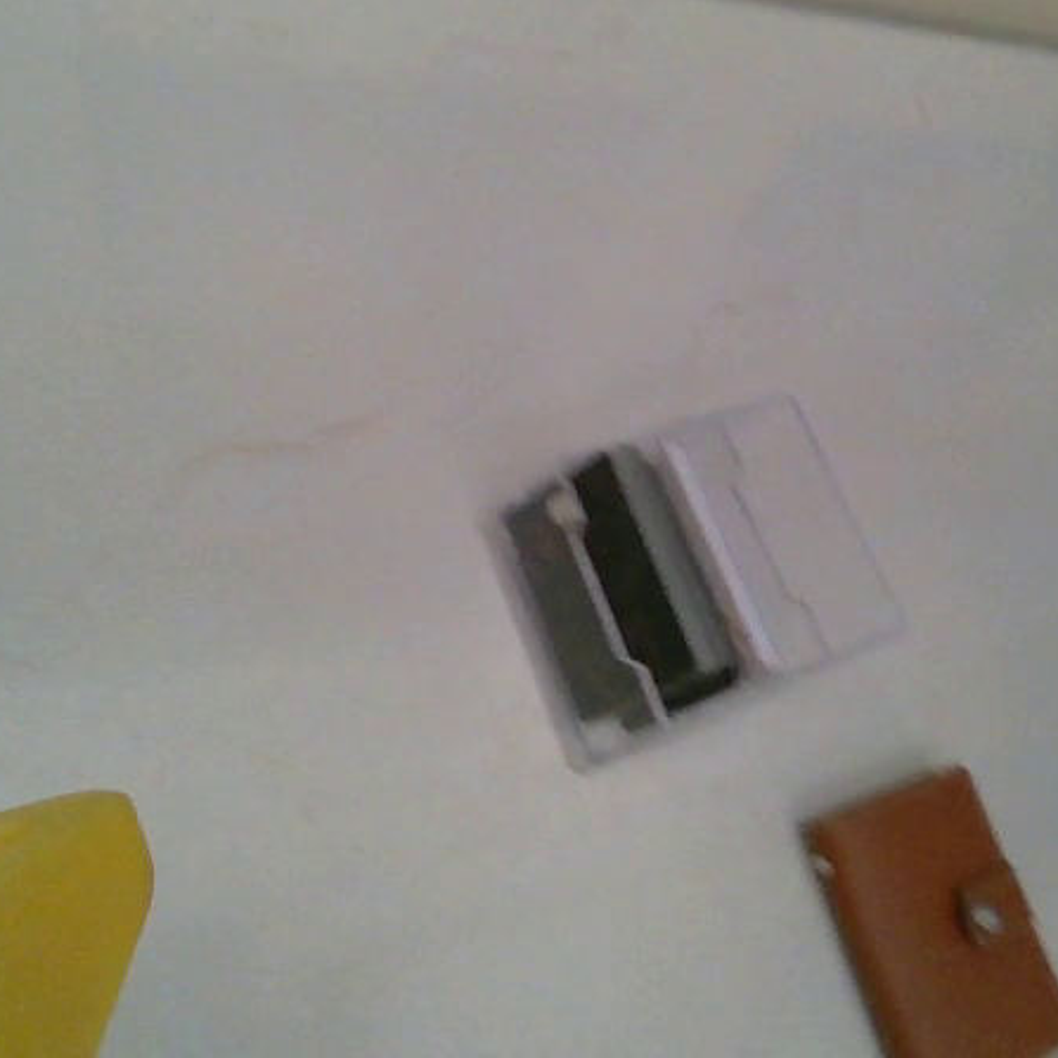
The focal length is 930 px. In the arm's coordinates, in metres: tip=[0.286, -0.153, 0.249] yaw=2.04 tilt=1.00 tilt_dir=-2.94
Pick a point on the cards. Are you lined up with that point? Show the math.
Cards: at (621, 583)
Going straight down, the gripper lands at: (328, 941)
Offset right in the picture ≈ 0.081 m
Offset up in the picture ≈ 0.114 m
Picture right, in the arm's axes = (cos(yaw), sin(yaw)) = (cos(2.04), sin(2.04)) = (-0.452, 0.892)
Picture up, in the arm's axes = (-sin(yaw), cos(yaw)) = (-0.892, -0.452)
Move = offset right * picture right + offset up * picture up = 0.081 * (-0.452, 0.892) + 0.114 * (-0.892, -0.452) = (-0.138, 0.021) m
New position = tip + move = (0.286, -0.153) + (-0.138, 0.021) = (0.148, -0.132) m
Distance to move = sqrt((-0.138)^2 + 0.021^2) = 0.140 m
Lined up (within 0.02 m)? 0.140 >= 0.02, so no
